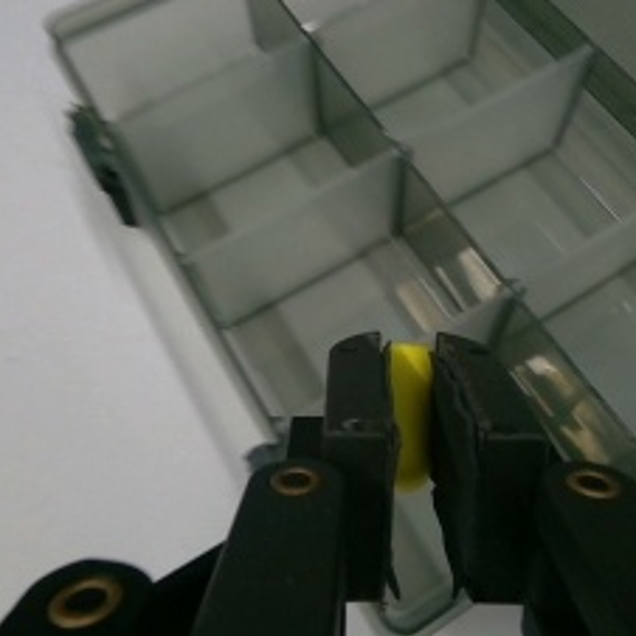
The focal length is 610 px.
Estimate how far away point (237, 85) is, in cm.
17.6
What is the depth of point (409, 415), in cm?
9.5
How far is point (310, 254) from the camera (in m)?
0.177
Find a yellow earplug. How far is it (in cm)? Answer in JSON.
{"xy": [409, 361], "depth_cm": 9.8}
